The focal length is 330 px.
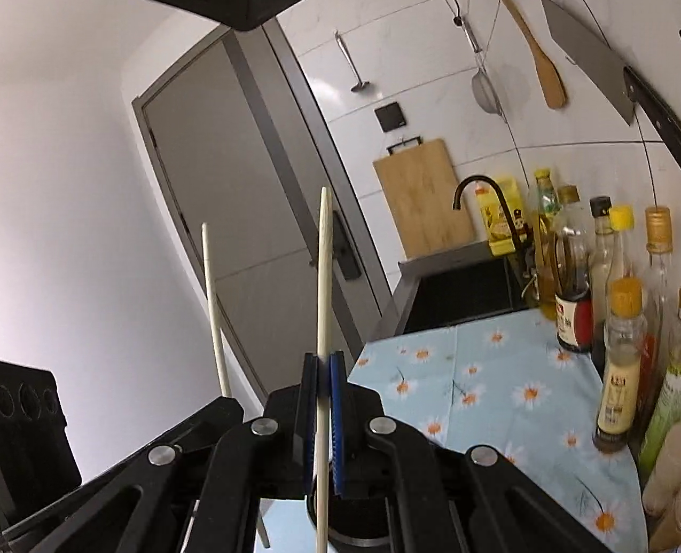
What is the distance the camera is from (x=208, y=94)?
120.9cm

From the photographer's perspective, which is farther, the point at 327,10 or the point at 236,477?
the point at 327,10

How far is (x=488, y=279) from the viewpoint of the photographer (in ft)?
3.25

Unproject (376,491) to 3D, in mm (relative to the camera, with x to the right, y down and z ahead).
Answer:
(9, 51, 66)

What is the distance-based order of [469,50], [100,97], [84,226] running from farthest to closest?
[100,97]
[84,226]
[469,50]

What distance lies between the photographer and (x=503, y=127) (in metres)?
0.90

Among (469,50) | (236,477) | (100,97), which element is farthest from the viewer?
(100,97)

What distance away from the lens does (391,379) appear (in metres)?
0.60

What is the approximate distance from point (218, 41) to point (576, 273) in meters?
1.52

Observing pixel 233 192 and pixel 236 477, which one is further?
pixel 233 192

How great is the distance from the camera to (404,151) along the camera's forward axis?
1034 mm

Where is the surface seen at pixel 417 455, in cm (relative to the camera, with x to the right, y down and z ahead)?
(1.9, 4.2, 6.7)

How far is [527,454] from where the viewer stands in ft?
1.01

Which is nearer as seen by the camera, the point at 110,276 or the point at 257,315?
the point at 110,276

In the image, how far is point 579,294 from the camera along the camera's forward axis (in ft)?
1.31

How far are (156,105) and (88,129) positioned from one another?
373 millimetres

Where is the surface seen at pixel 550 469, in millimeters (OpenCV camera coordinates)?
(245, 217, 268)

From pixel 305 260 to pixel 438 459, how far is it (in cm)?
130.0

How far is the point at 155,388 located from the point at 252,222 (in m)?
0.87

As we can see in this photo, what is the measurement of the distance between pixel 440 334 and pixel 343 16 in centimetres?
111.2

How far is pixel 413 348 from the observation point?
67.4 centimetres

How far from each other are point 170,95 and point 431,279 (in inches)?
57.13

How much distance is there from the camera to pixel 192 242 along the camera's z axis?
1.52 m
